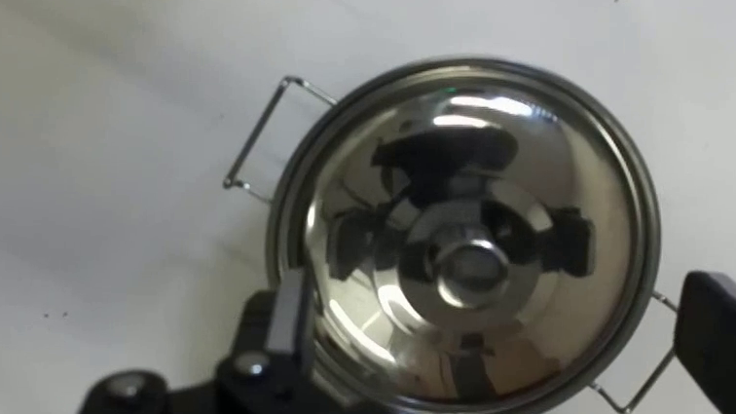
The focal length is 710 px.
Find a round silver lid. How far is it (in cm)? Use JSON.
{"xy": [465, 218], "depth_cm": 17.7}
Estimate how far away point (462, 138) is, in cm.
17.5
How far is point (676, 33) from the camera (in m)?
0.208
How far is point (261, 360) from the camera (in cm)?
11.6
